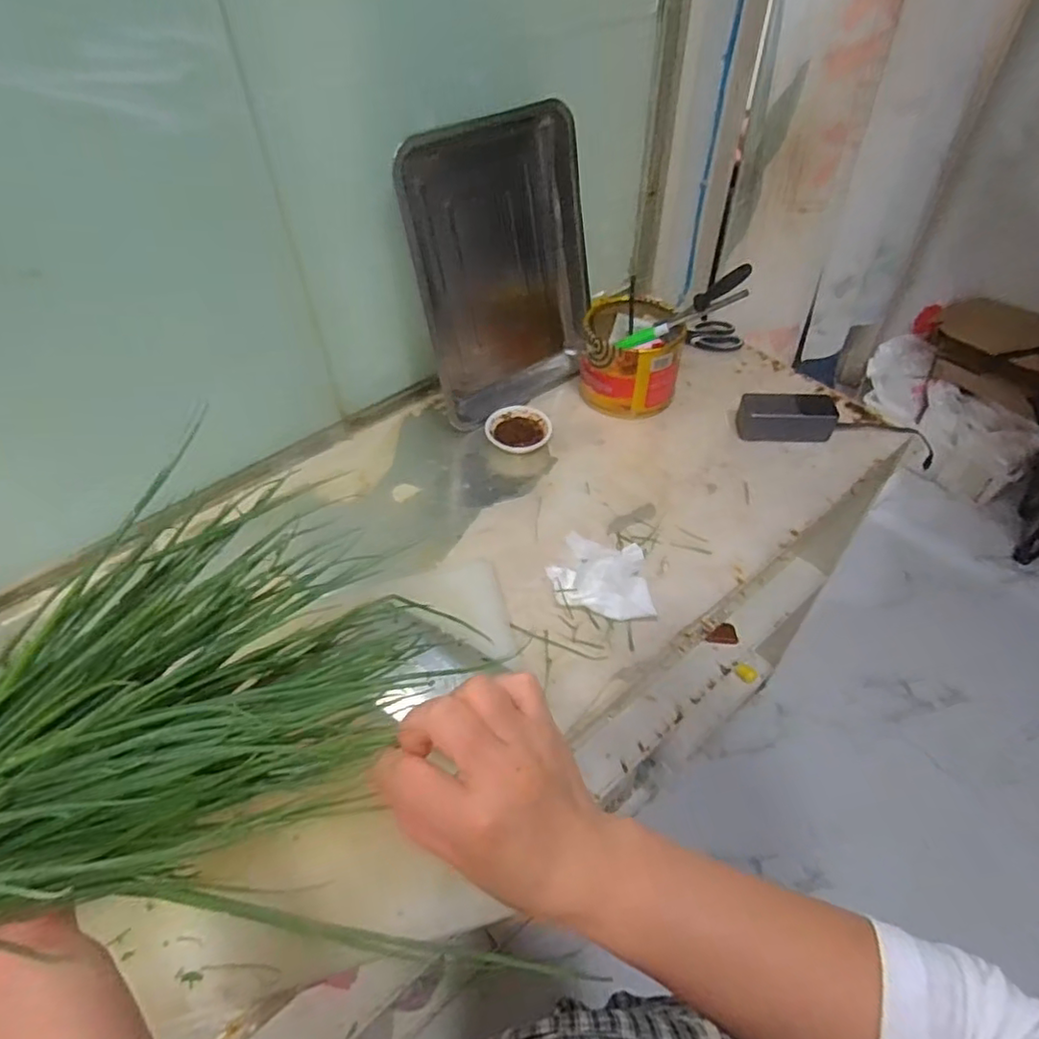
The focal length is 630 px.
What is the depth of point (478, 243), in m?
0.816
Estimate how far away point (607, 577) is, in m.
0.706
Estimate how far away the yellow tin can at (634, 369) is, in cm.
91.6
